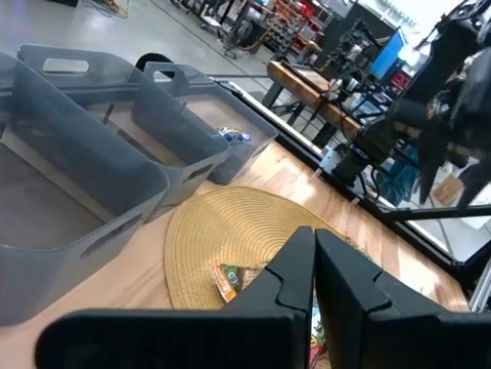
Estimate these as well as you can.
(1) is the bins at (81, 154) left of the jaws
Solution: yes
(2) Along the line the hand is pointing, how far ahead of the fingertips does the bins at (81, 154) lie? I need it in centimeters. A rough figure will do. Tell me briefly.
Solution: Approx. 20 cm.
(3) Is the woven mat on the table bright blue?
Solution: No, it's tan.
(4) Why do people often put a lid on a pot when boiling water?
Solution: A lid keeps the heat in, so the water boils sooner.
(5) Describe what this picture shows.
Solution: A dark gripper reaches over a wooden table with a round woven mat, some small colorful packages and grey plastic bins, with a cluttered workshop-like space behind it.
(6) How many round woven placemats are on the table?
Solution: There is one round woven placemat on the table.
